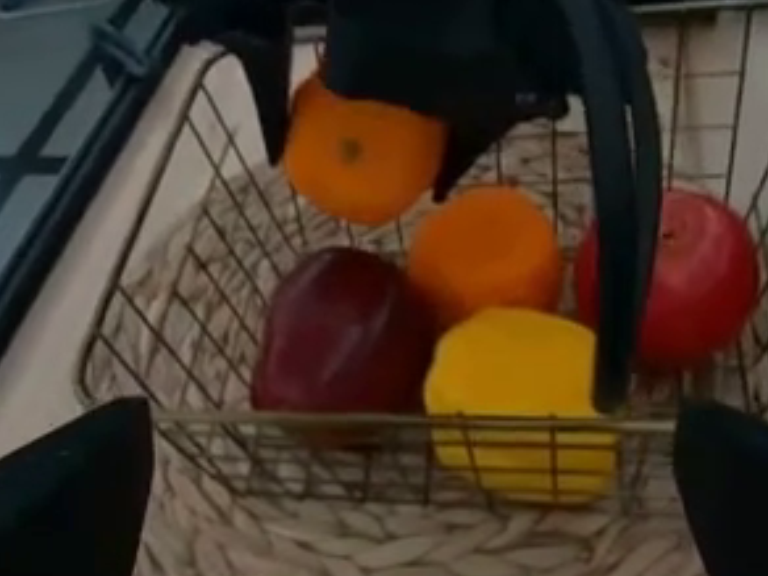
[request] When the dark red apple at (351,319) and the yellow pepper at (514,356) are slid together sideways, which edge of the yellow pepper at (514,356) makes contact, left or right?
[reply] left
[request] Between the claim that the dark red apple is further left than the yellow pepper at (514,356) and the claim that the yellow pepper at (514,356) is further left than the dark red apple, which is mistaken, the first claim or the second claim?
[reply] the second claim
